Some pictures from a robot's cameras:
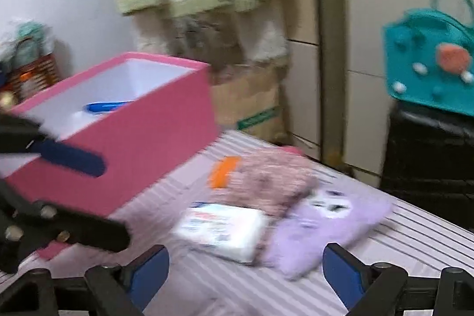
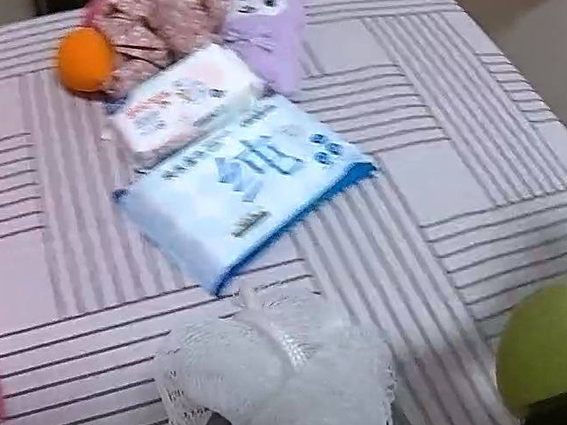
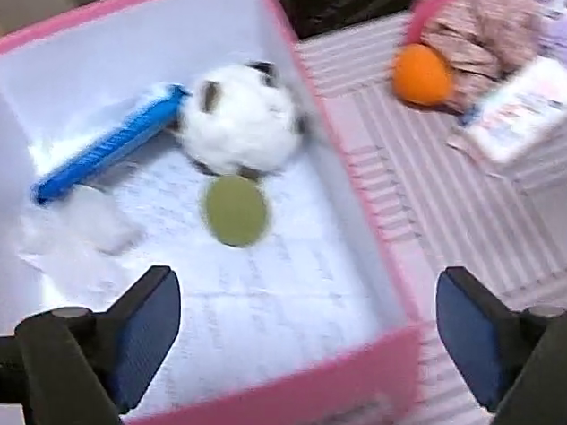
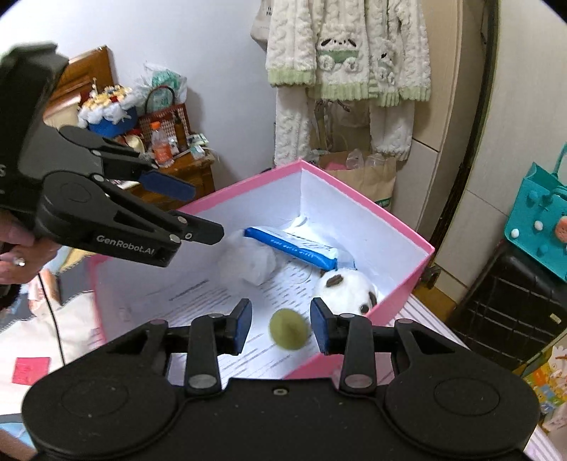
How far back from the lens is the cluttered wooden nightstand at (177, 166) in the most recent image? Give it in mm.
The cluttered wooden nightstand at (177, 166) in the most recent image sits about 883 millimeters away.
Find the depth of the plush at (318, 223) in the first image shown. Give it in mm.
263 millimeters from the camera.
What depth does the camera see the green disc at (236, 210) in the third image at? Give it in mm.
Looks like 399 millimeters.
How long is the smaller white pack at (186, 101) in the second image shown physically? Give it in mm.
84 millimeters end to end.
